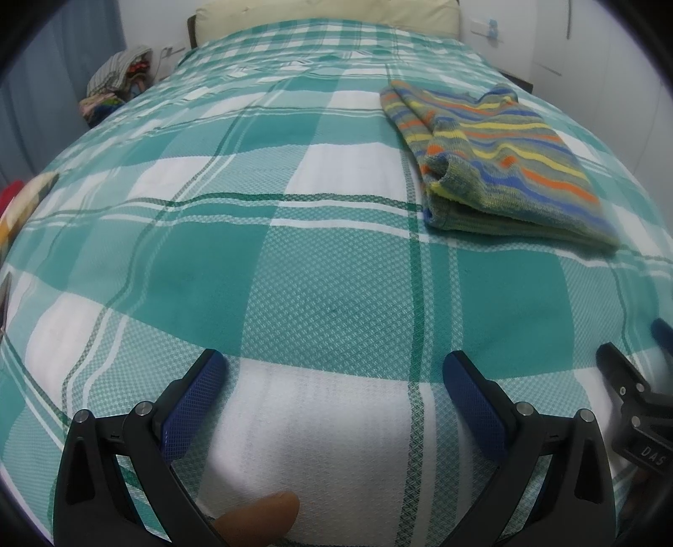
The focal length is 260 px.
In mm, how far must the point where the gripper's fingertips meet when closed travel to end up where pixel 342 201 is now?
80

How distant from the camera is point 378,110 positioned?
232 mm

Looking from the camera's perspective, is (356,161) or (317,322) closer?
(317,322)

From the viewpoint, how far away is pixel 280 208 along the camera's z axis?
0.14m

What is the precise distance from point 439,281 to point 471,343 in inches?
1.26

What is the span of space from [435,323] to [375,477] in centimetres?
6.3

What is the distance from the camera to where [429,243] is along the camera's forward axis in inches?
4.87

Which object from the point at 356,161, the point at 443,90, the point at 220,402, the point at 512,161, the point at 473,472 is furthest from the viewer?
the point at 443,90

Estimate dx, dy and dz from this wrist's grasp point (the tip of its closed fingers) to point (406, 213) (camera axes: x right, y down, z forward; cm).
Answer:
(4.1, -7.1, 0.6)

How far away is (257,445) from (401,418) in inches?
1.96

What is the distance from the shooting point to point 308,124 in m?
0.21

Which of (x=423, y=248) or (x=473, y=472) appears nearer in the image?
(x=473, y=472)

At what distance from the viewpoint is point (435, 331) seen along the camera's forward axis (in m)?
0.10

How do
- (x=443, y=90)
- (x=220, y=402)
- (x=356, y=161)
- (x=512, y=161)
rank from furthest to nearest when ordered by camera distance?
(x=443, y=90), (x=356, y=161), (x=512, y=161), (x=220, y=402)

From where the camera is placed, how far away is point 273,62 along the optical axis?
624mm

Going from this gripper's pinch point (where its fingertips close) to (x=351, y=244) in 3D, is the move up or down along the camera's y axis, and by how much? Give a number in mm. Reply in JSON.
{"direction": "up", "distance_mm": 51}

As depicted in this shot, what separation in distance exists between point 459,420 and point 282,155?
0.20m

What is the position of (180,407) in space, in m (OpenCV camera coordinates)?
(-0.048, 0.040, 0.064)

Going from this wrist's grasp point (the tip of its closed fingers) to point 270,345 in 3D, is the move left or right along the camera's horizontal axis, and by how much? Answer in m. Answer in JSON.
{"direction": "left", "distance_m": 0.024}

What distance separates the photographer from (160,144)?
231 mm

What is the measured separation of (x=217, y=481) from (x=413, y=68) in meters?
0.64

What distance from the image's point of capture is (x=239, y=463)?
6.8 centimetres

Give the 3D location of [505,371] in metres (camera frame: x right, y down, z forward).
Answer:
(0.069, 0.037, 0.083)

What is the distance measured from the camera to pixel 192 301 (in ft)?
0.36

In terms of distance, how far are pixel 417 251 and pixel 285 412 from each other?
0.09 m

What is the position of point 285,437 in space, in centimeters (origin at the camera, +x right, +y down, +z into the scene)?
(-1.6, 5.2, 7.4)
